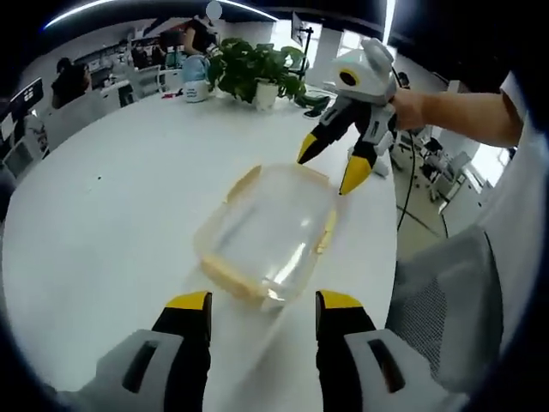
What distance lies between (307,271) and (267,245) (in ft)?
0.216

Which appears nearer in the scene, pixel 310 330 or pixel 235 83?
pixel 310 330

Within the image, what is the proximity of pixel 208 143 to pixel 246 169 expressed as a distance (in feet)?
0.447

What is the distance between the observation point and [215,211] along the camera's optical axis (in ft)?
0.882

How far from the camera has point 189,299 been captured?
0.083 meters

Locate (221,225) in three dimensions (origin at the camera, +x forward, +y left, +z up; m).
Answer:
(0.253, 0.071, -0.025)

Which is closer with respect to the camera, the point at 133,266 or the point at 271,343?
the point at 271,343

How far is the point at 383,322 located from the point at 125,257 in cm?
37.2

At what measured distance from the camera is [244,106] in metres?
0.621

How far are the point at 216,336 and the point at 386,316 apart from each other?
23.0cm

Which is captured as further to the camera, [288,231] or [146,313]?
[288,231]

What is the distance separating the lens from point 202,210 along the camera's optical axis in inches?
10.45

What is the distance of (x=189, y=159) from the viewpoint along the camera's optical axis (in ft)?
1.139

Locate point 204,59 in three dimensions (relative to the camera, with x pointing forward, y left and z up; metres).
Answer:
(0.498, 0.262, 0.581)

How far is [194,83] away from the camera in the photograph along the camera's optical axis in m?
0.564

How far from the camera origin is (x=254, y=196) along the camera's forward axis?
303mm

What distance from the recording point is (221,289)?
0.633 ft
